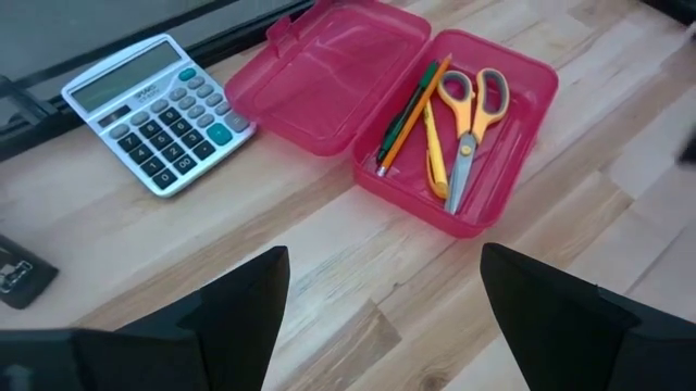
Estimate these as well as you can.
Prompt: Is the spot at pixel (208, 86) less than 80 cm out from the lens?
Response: Yes.

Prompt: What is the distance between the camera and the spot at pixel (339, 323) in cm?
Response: 27.6 cm.

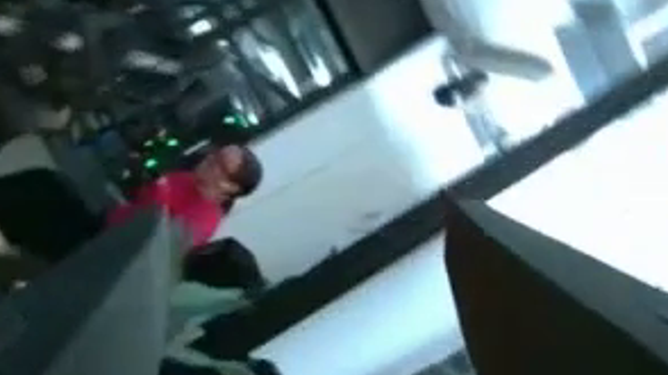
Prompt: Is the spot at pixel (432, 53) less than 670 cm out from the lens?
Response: Yes.

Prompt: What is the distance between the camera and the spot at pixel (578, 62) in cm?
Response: 339.5 cm.

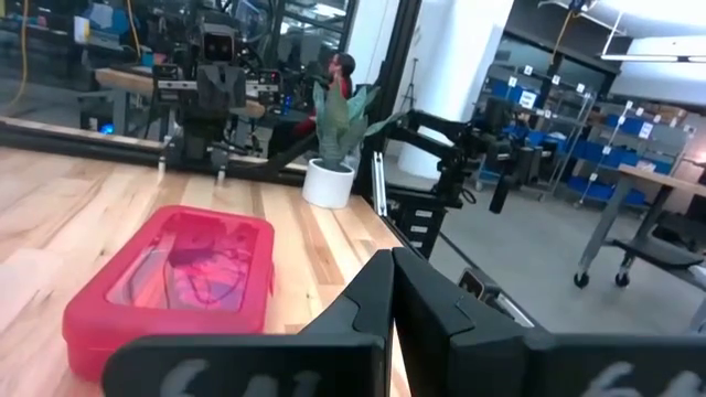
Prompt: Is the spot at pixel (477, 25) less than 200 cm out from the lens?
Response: No.

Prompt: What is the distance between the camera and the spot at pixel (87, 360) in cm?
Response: 24.1 cm.

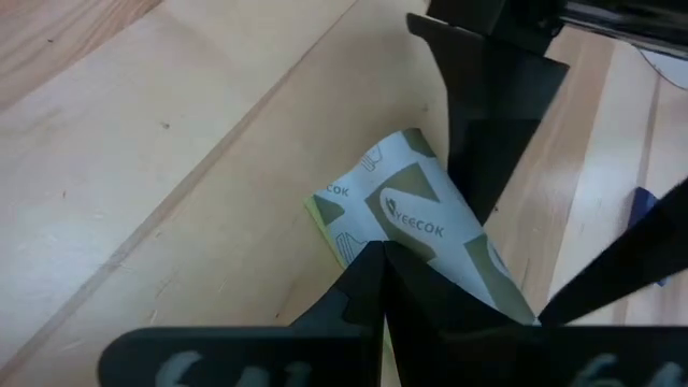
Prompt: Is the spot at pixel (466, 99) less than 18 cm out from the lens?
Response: Yes.

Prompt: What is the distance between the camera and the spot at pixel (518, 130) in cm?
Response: 10.3 cm.

